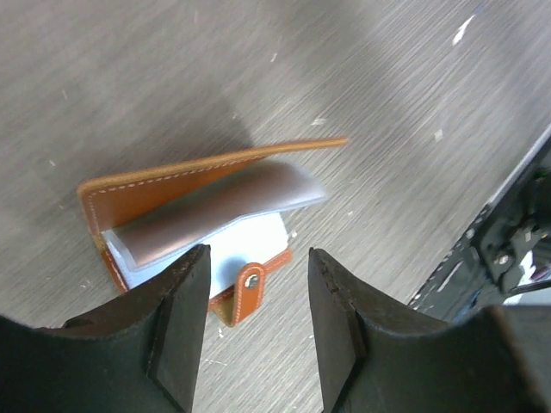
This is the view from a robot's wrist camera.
Q1. Quick check: how far is the surface at (150, 108) from the surface at (255, 392), in centimetres?
A1. 19.3cm

Q2. Tell me the distance from the viewpoint to the surface at (255, 392). I need it in centimetres.
A2. 24.9cm

Q3. I want to know how far the surface at (18, 127) is from the camera. I need it in centimetres.
A3. 16.5cm

Q4. Can you tell how far the surface at (461, 93) is from the camera, in centimetres?
A4. 32.3cm

Q5. Camera-to-surface at (162, 245) range, in centimetres?
A5. 15.4cm

Q6. depth from camera for the surface at (170, 342)
I need it in centimetres.
A6. 8.6cm

Q7. Work out how far the surface at (473, 148) is from the camera's viewpoint. I need it in centimetres.
A7. 34.0cm

